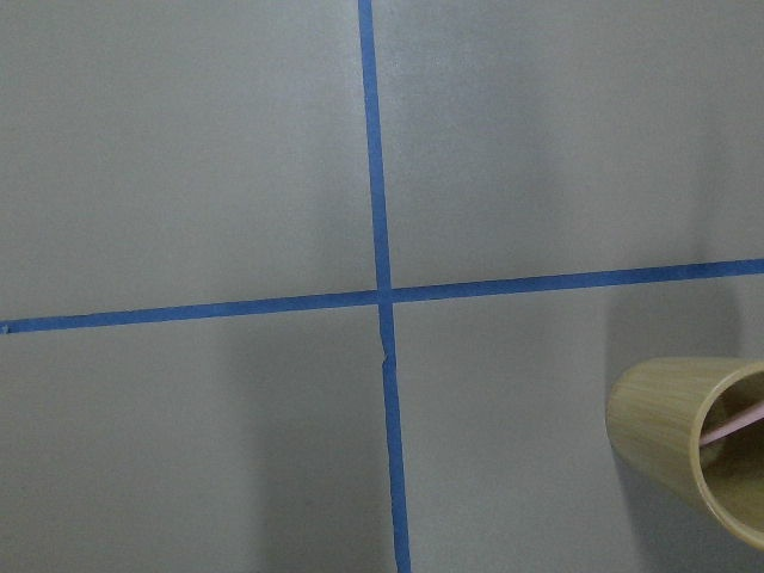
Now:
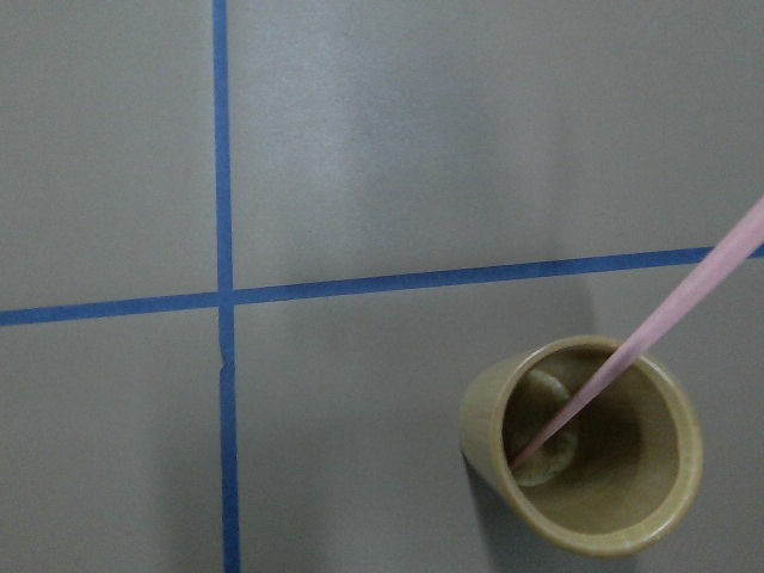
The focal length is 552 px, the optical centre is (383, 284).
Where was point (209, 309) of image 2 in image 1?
[370, 307]
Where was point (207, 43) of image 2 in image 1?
[358, 48]
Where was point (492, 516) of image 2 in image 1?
[639, 501]
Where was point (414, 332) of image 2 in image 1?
[565, 330]
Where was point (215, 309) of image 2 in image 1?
[375, 307]
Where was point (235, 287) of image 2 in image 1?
[393, 285]
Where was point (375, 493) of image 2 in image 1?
[529, 478]
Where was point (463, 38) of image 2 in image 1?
[612, 38]
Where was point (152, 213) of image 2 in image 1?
[314, 215]
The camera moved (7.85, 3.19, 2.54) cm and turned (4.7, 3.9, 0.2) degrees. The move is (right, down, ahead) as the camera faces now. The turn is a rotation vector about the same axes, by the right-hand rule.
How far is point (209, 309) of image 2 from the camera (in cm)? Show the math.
Match in image 1: (370, 307)
Lens distortion: small
With the camera's turn undone = (370, 307) rotated by (-4.7, -3.9, -0.2) degrees = (332, 353)
Disparity in x = 332 − 209 = 123 px
Pixels from centre = 332 − 383 = -51 px
Depth = (focal length × move right − pixels from centre × move ahead) ÷ disparity = (552 × 7.85 − (-51) × 2.54) ÷ 123 = (4333.2 − (-129.54)) ÷ 123 = 4462.74 ÷ 123 = 36.3 cm
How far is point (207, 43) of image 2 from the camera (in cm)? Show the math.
Match in image 1: (358, 48)
Lens distortion: small
With the camera's turn undone = (358, 48) rotated by (-4.7, -3.9, -0.2) degrees = (321, 99)
Disparity in x = 321 − 207 = 114 px
Pixels from centre = 321 − 383 = -62 px
Depth = (focal length × move right − pixels from centre × move ahead) ÷ disparity = (552 × 7.85 − (-62) × 2.54) ÷ 114 = (4333.2 − (-157.48)) ÷ 114 = 4490.68 ÷ 114 = 39.4 cm
